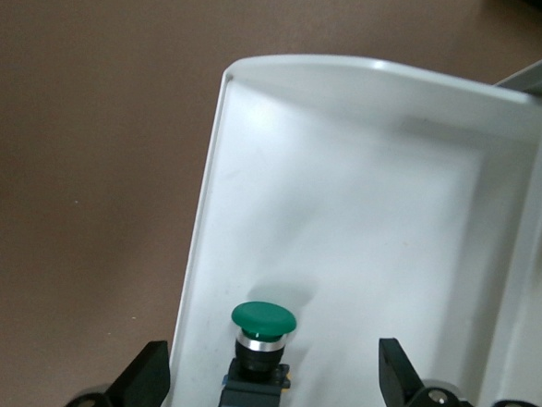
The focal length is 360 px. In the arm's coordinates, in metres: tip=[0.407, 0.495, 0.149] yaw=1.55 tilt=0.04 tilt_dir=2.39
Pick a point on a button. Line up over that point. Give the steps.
Button: at (259, 363)
Where the gripper would land: (275, 315)
Gap right in the picture ≈ -0.009 m
Gap up in the picture ≈ -0.026 m
Picture right, in the arm's axes = (cos(yaw), sin(yaw)) = (cos(1.55), sin(1.55)) = (0.021, 1.000)
Picture up, in the arm's axes = (-sin(yaw), cos(yaw)) = (-1.000, 0.021)
Move = gap right × picture right + gap up × picture up = -0.009 × (0.021, 1.000) + (-0.026) × (-1.000, 0.021) = (0.026, -0.010) m
Target = tip + move = (0.407, 0.495) + (0.026, -0.010) = (0.433, 0.485) m
Length of the move = √(0.026² + (-0.010)²) = 0.028 m
Lined up already (within 0.02 m)? 0.028 ≥ 0.02, so no
